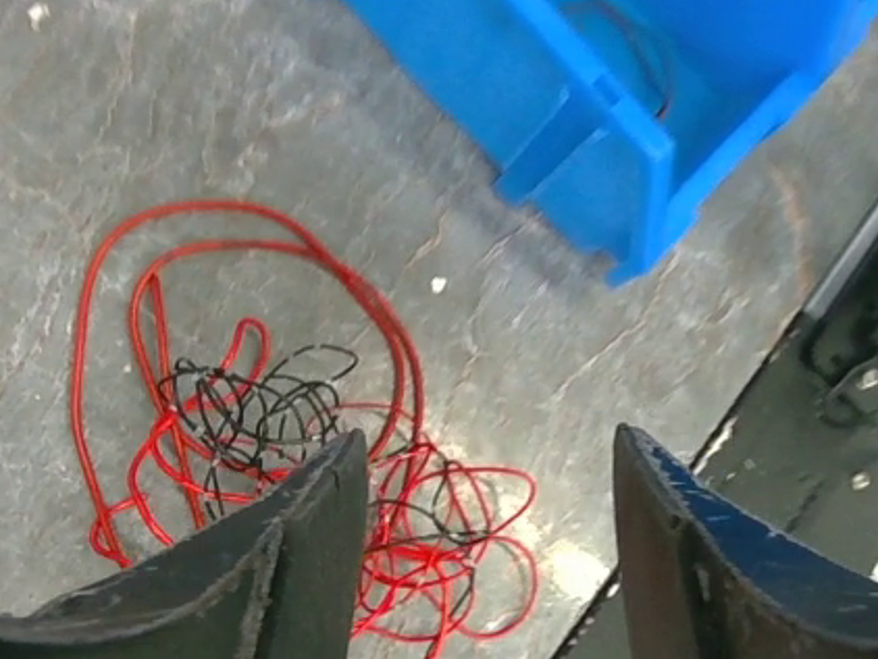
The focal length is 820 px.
Measured from the fingertips, the blue bin near (623,30) is 0.34 m away.
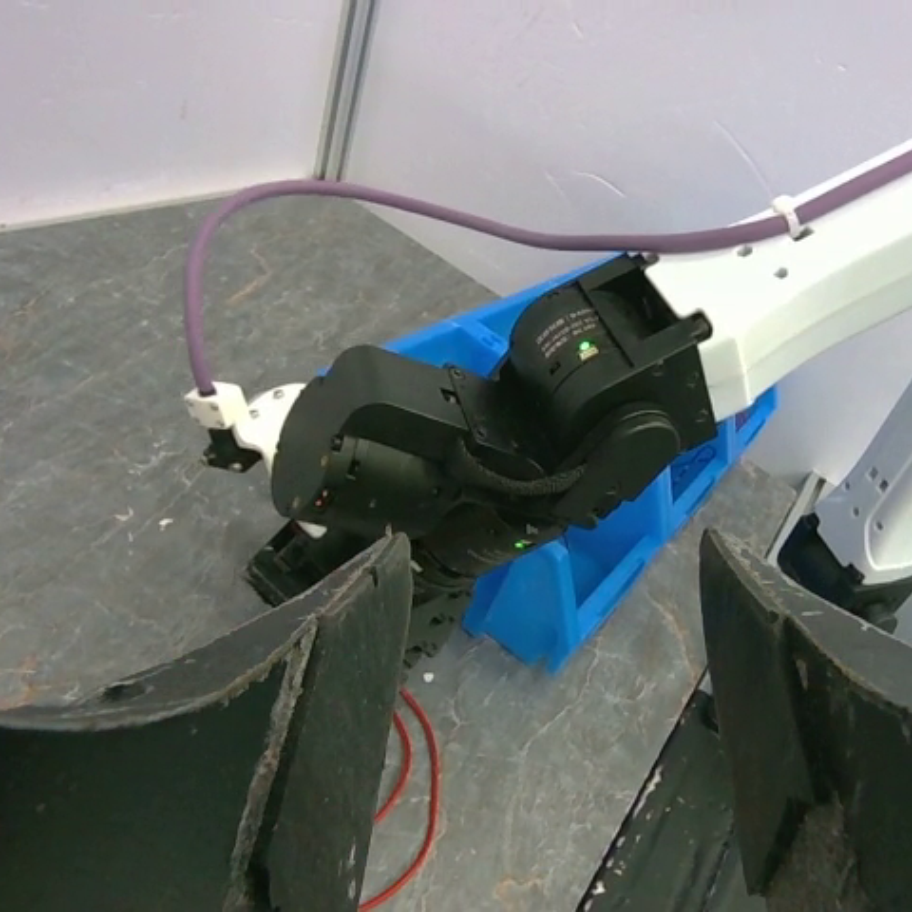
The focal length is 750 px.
Measured from the fingertips, the blue bin near (542,603) is 0.33 m away.
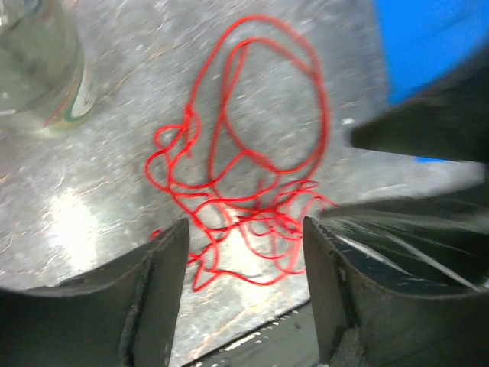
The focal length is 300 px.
Measured from the fingertips, the bottle near (48,93) is 0.10 m away.
